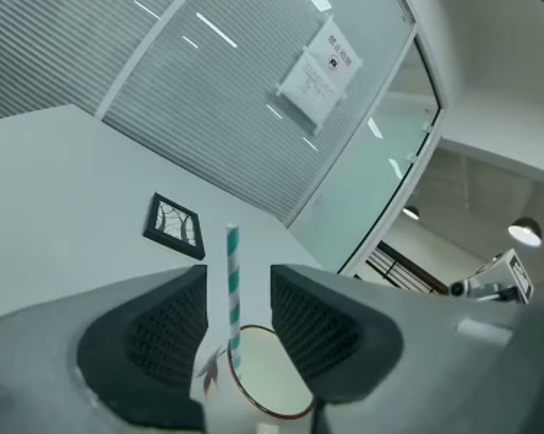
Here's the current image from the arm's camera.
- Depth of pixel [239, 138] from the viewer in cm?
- Approximately 89.0 cm.
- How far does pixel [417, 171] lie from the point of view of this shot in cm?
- The depth is 179.6 cm.
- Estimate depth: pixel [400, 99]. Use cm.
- That's 135.8 cm.
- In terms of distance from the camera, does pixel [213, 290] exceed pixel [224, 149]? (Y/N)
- N.
